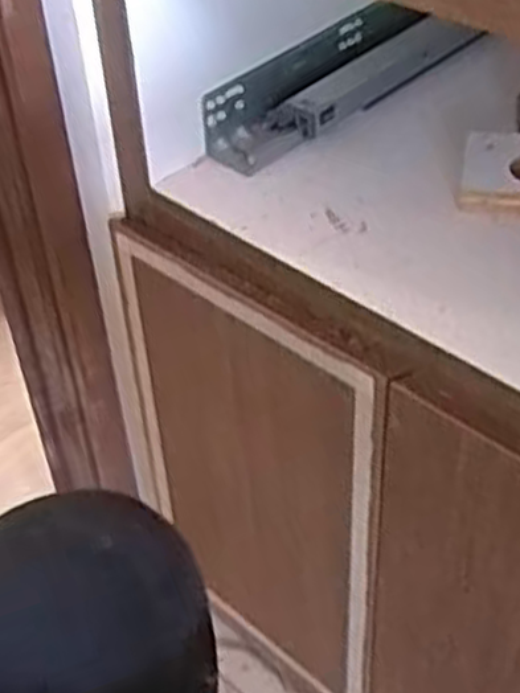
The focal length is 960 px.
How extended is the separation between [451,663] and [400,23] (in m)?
0.44

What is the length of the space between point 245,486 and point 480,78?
343 millimetres

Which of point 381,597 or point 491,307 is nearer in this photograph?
point 491,307

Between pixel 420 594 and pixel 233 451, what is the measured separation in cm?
18.0

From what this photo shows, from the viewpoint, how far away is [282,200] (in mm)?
606

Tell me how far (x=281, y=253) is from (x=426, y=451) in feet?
0.45

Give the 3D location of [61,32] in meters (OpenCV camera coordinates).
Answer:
(-0.123, -0.194, 0.578)

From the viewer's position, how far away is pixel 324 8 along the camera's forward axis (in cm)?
66.4

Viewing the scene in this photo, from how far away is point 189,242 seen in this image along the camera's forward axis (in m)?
0.61

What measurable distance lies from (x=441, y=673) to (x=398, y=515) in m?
0.13

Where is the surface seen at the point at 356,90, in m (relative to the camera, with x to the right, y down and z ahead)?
(0.067, -0.178, 0.665)

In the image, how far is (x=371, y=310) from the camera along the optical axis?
0.53 metres

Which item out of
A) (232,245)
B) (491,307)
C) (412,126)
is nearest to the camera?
(491,307)

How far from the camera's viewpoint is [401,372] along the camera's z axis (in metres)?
0.53

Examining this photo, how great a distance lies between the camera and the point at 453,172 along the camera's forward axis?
60.3 cm

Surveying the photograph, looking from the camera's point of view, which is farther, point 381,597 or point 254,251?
point 381,597

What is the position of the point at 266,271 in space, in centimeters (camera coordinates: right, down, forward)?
(0.4, -4.5, 57.7)

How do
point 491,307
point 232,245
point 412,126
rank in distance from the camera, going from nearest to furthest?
point 491,307 → point 232,245 → point 412,126

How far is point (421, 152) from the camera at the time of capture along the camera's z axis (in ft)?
2.08

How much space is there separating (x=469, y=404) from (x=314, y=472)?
21.1 cm

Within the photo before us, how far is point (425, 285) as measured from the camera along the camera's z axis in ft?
1.78

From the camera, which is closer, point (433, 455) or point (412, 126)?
point (433, 455)

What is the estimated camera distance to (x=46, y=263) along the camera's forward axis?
728 mm
